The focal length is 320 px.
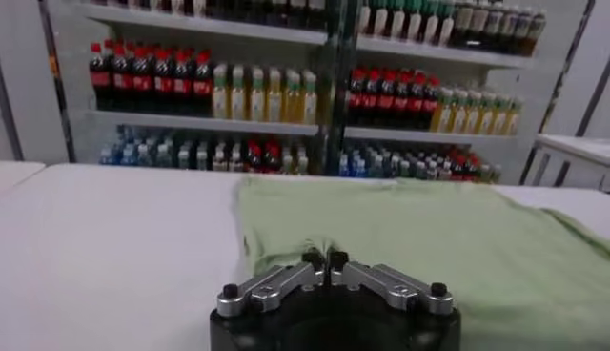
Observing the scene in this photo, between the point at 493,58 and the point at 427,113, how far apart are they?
1.149 ft

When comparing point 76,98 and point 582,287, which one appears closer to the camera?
point 582,287

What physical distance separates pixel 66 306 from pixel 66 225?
142mm

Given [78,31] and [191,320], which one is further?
[78,31]

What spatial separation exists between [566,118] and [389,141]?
5.171 ft

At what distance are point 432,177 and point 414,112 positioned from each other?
0.327 metres

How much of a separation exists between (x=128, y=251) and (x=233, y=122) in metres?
0.936

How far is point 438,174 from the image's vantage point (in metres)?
1.498

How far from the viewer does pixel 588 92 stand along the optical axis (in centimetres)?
218.7

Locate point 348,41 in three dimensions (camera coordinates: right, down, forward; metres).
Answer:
(0.157, -0.505, 1.140)

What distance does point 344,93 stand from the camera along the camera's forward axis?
1204 millimetres

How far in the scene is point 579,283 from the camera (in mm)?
405

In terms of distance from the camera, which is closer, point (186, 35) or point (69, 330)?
point (69, 330)

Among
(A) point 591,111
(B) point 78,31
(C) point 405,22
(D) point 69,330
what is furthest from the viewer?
(A) point 591,111

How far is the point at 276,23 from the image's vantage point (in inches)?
47.55

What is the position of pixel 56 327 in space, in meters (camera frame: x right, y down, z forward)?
(-0.223, 0.131, 0.279)

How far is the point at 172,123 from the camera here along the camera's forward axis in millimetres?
1213

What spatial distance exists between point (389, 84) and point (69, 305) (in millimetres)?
1305

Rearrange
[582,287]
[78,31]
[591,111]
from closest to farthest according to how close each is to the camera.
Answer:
1. [582,287]
2. [78,31]
3. [591,111]

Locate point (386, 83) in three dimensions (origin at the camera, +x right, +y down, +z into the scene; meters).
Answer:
(0.347, -0.414, 1.337)

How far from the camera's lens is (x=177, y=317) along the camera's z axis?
0.995 feet

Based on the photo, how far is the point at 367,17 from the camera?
123.8 centimetres

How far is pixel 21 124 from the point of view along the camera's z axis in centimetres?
169.6
